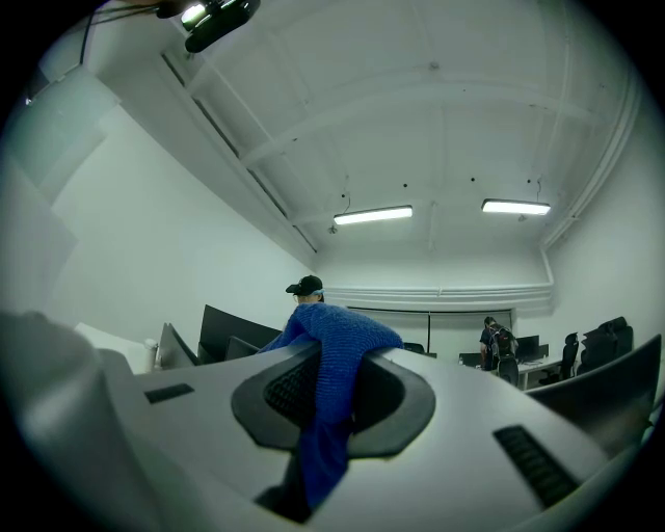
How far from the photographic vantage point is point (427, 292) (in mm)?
2503

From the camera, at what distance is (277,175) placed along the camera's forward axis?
8.242 ft

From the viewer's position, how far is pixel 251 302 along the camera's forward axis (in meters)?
2.114

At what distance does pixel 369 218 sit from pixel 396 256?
4.281 ft

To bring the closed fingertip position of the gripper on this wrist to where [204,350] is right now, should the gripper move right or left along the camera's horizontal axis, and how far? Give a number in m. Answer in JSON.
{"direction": "left", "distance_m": 0.694}

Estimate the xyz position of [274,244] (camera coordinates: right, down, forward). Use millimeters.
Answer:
(-1123, -363, 2738)

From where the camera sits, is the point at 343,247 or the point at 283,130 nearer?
the point at 283,130

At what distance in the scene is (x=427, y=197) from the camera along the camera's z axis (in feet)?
6.824

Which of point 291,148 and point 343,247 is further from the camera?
point 343,247

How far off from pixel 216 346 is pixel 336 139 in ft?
8.346

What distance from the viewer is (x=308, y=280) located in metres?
1.032

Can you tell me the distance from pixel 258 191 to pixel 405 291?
3.163 m

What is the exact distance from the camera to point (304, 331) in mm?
107

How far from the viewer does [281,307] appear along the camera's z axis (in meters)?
2.641

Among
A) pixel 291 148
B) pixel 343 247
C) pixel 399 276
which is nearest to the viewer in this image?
pixel 291 148

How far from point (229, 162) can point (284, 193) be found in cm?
116.2

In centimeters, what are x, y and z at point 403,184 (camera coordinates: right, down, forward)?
(106.6, -127.7, 223.4)

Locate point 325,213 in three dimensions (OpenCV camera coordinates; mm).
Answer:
(-195, -925, 2759)

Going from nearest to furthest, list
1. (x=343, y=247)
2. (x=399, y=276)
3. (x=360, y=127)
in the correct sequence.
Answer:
1. (x=360, y=127)
2. (x=399, y=276)
3. (x=343, y=247)

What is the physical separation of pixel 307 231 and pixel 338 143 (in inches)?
83.17

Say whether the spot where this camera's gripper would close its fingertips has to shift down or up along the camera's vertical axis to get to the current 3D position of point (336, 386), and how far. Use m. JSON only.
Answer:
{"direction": "down", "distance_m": 0.022}

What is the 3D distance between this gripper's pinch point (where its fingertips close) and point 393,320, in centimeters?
333.4

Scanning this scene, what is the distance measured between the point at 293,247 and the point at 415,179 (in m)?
2.645

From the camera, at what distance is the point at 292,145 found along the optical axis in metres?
1.980

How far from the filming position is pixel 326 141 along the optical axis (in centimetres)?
188.1

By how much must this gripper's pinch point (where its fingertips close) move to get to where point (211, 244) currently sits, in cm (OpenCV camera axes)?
(-154.6, -30.1, 153.9)

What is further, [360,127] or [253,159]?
[253,159]
